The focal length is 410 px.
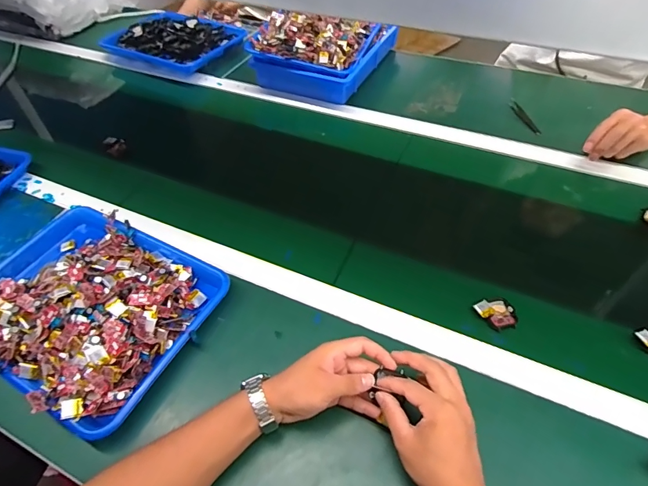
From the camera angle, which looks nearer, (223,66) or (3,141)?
(223,66)

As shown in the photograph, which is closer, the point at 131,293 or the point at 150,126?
the point at 131,293

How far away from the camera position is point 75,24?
1.111m

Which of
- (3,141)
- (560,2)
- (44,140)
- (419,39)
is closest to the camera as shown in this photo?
(560,2)

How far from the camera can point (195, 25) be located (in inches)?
40.92

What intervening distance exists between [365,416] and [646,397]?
32.1cm

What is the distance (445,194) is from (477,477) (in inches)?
37.38

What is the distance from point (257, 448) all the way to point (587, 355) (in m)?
0.407

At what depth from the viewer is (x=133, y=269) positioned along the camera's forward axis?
1.853 feet

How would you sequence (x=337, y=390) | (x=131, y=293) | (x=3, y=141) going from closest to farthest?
(x=337, y=390), (x=131, y=293), (x=3, y=141)

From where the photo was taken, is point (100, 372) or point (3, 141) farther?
point (3, 141)

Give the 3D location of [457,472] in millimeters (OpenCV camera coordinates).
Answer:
(117, 202, 357)

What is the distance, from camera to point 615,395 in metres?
0.486

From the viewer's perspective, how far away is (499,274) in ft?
4.131

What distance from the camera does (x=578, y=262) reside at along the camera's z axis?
49.96 inches

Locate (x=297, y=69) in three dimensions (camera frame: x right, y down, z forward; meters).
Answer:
(-0.056, -0.363, 0.850)

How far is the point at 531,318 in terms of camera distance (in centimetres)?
52.6

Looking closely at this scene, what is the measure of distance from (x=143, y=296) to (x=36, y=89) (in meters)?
1.102

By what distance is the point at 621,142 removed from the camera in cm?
67.4

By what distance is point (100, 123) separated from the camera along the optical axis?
1546 mm

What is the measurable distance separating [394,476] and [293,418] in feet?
0.392

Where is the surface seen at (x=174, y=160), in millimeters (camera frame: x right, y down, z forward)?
(-733, -405, 1986)

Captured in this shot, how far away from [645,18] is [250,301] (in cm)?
47.7
